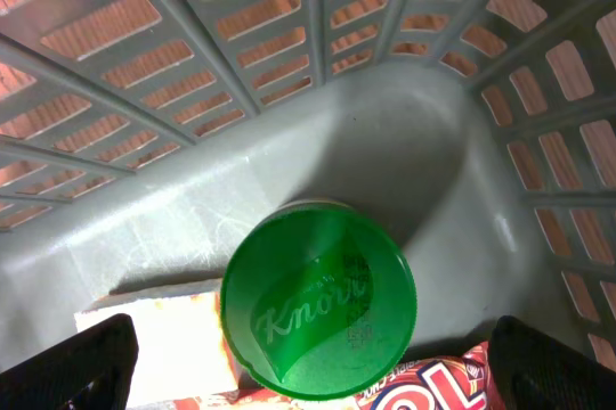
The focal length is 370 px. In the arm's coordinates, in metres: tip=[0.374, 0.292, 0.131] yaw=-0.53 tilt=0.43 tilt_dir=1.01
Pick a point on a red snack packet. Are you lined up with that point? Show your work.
Red snack packet: pixel (444, 383)
Going straight down, the gripper lands at: (307, 307)
Gap right in the image ≈ 0.072 m
Gap up in the image ≈ -0.060 m
Image right, in the arm's axes = (cos(yaw), sin(yaw)) = (cos(-0.53), sin(-0.53)) = (0.863, -0.506)
Image up, in the arm's axes = (-sin(yaw), cos(yaw)) = (0.506, 0.863)
Move = gap right × image right + gap up × image up = 0.072 × (0.863, -0.506) + (-0.060) × (0.506, 0.863) = (0.032, -0.088) m
Goal = tip + move = (0.374, 0.292) + (0.032, -0.088) = (0.406, 0.204) m
Length of the move = √(0.032² + (-0.088)²) = 0.094 m
Lined up (within 0.02 m)? 0.094 ≥ 0.02, so no
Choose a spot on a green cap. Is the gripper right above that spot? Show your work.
Green cap: pixel (317, 292)
Going straight down, the gripper lands at: (307, 307)
Gap right in the image ≈ 0.004 m
Gap up in the image ≈ 0.005 m
Image right, in the arm's axes = (cos(yaw), sin(yaw)) = (cos(-0.53), sin(-0.53)) = (0.863, -0.506)
Image up, in the arm's axes = (-sin(yaw), cos(yaw)) = (0.506, 0.863)
Move = gap right × image right + gap up × image up = 0.004 × (0.863, -0.506) + 0.005 × (0.506, 0.863) = (0.006, 0.002) m
Goal = tip + move = (0.374, 0.292) + (0.006, 0.002) = (0.380, 0.294) m
Length of the move = √(0.006² + 0.002²) = 0.006 m
Lined up (within 0.02 m)? 0.006 < 0.02, so yes
